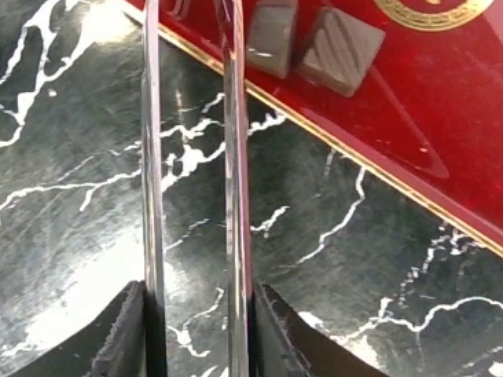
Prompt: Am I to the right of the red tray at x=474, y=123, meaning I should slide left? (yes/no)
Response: No.

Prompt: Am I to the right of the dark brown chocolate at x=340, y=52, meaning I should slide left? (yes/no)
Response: No.

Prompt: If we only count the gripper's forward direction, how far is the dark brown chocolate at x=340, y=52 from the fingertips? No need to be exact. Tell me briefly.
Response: About 9cm.

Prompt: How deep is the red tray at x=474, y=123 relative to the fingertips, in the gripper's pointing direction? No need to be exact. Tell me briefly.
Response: I'd say 9cm.

